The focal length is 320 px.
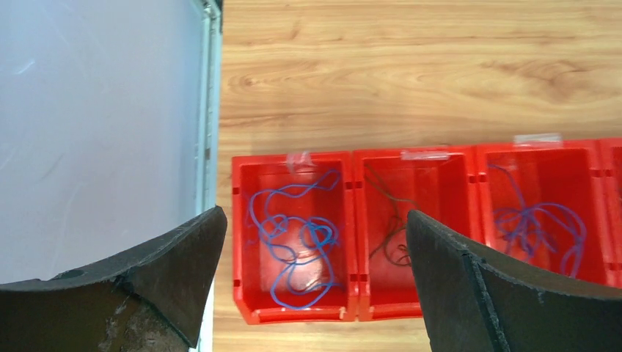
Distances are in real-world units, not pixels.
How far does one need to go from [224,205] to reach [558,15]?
1.609 ft

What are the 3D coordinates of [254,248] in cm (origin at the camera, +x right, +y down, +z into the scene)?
(-7.0, 7.7, 35.3)

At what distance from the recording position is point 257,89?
408mm

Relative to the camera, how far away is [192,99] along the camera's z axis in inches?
17.43

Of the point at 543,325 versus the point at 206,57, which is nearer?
the point at 543,325

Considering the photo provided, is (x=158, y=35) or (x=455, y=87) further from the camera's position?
(x=455, y=87)

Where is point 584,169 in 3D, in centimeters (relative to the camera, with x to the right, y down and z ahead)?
(26.6, -1.0, 31.1)

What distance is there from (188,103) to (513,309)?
44.0 cm

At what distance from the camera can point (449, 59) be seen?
0.404 metres

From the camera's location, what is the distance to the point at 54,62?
0.216 metres

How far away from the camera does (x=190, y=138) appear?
435mm

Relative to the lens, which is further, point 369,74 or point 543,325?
point 369,74

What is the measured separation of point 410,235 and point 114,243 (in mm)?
260

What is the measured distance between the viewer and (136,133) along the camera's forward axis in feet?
1.017

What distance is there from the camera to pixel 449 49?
405 millimetres

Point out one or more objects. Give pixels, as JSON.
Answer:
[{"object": "curly blue cable", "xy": [293, 235]}]

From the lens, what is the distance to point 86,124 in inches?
9.61

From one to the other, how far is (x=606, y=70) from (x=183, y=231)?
523 millimetres
